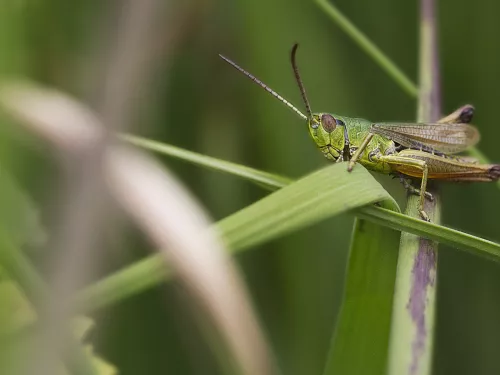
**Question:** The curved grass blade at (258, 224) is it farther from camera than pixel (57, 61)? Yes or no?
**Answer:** no

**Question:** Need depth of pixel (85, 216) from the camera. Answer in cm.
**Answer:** 6.1

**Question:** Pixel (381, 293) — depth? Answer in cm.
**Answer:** 8.4

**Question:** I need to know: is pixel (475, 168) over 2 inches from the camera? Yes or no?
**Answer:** yes

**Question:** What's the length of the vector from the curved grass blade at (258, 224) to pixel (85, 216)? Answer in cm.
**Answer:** 2.1

